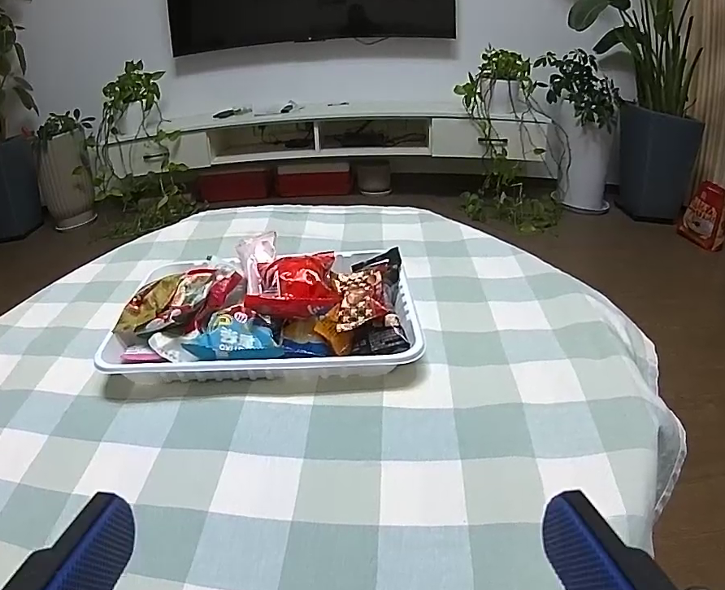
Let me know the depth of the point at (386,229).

67 cm

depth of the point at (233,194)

233 cm

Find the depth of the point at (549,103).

207 cm

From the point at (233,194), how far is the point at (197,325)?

205 cm

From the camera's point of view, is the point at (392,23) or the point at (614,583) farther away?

the point at (392,23)

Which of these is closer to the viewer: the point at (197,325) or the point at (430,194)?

the point at (197,325)

